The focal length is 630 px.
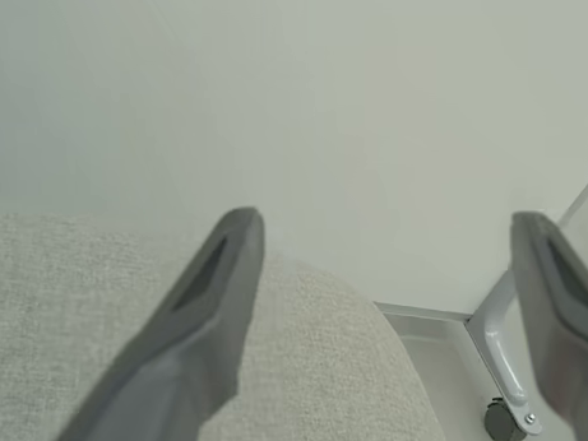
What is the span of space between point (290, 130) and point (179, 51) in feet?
0.490

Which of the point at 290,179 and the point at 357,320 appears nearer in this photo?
the point at 357,320

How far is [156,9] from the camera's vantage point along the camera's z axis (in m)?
0.576

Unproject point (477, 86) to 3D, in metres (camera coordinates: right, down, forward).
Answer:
(0.218, -0.159, 0.718)

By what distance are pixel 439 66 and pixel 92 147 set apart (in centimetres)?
37.7

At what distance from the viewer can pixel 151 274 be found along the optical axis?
36.2 cm

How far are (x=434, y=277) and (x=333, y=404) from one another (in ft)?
1.955

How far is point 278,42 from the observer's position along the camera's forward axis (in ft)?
2.046

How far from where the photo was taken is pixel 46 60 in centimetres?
58.2

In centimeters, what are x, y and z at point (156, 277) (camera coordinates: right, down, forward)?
(-7.4, 3.1, 36.2)

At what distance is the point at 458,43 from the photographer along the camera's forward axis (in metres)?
0.677

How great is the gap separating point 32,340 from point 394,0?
48.5cm

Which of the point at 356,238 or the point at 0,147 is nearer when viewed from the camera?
the point at 0,147

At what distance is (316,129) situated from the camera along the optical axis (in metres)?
0.698

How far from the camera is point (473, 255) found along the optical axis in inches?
35.48

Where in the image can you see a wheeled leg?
(504, 413)

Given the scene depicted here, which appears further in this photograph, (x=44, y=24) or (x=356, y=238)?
(x=356, y=238)

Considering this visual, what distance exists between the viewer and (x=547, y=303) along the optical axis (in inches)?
3.36
